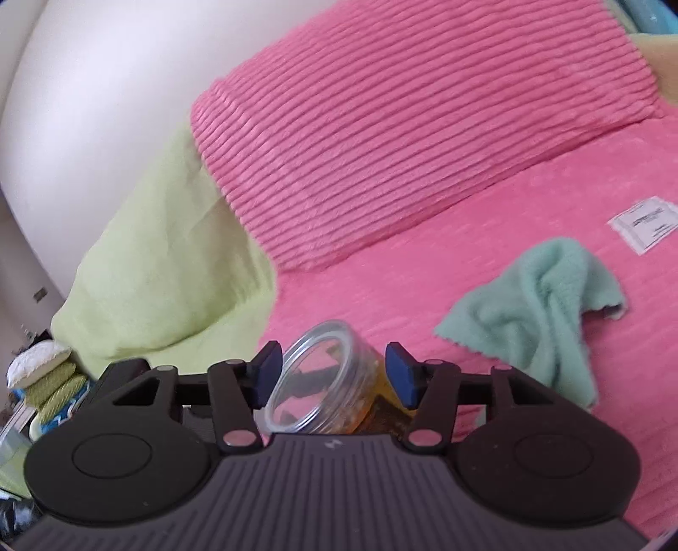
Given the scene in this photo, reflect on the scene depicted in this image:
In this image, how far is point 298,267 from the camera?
2.083 ft

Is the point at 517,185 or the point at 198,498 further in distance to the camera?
the point at 517,185

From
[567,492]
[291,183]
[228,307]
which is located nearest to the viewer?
[567,492]

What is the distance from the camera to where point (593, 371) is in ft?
0.47

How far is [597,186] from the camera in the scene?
0.28 metres

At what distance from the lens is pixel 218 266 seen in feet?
2.31

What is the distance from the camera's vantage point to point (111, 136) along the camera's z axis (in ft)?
2.15

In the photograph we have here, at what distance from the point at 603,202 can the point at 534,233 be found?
9.9 centimetres

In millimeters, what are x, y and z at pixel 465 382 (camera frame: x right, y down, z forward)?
(38, 30, 84)

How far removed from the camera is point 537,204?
33.9 cm

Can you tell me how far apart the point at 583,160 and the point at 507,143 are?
0.425ft

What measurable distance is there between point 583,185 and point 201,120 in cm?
66.6

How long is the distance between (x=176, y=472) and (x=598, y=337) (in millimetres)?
233

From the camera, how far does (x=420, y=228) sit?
50.0cm

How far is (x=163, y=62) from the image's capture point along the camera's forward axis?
0.56 meters

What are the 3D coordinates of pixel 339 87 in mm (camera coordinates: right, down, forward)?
(6, -315, 453)

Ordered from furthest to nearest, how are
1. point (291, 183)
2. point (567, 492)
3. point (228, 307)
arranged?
point (228, 307) → point (291, 183) → point (567, 492)

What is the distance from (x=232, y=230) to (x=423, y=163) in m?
0.43

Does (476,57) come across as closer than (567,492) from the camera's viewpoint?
No

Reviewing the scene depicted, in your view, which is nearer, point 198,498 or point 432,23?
point 198,498

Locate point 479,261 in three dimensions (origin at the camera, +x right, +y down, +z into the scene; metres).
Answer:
(0.158, -0.020, 0.325)

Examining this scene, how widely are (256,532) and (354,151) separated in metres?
0.52

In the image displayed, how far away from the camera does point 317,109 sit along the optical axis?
47.4 centimetres
